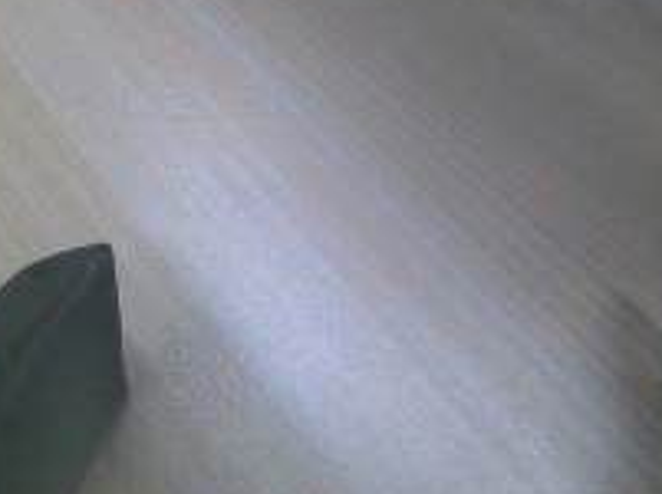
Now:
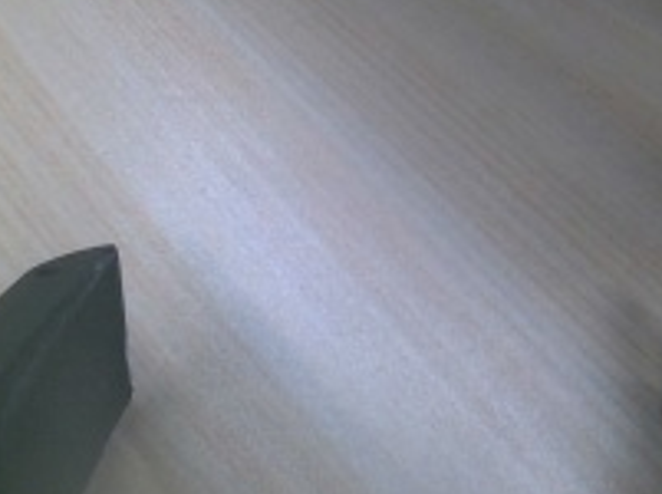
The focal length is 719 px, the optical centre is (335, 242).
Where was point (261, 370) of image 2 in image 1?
[270, 405]
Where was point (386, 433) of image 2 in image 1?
[403, 474]
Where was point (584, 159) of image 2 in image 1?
[602, 189]
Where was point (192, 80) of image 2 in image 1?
[196, 98]
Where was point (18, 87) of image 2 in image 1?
[11, 100]
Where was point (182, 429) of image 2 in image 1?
[186, 469]
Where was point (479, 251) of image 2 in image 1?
[496, 283]
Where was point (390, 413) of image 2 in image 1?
[406, 453]
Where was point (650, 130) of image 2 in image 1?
out of view
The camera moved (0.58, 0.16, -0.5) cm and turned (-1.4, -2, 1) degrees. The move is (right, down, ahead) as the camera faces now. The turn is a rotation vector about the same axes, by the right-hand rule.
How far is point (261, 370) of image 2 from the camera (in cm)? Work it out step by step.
Match in image 1: (270, 405)
Lens distortion: small
With the camera's turn undone = (270, 405) rotated by (1.4, 2, -1) degrees = (298, 387)
Disparity in x = 298 − 261 = 37 px
Pixels from centre = 298 − 335 = -37 px
Depth = (focal length × move right − pixels from centre × move ahead) / disparity = (719 × 0.58 − (-37) × (-0.5)) / 37 = (417.02 − 18.5) / 37 = 398.52 / 37 = 10.8 cm
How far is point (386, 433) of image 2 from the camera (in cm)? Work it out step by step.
Match in image 1: (403, 474)
Lens distortion: small
With the camera's turn undone = (403, 474) rotated by (1.4, 2, -1) degrees = (432, 454)
Disparity in x = 432 − 386 = 46 px
Pixels from centre = 432 − 335 = 97 px
Depth = (focal length × move right − pixels from centre × move ahead) / disparity = (719 × 0.58 − 97 × (-0.5)) / 46 = (417.02 − (-48.5)) / 46 = 465.52 / 46 = 10.1 cm
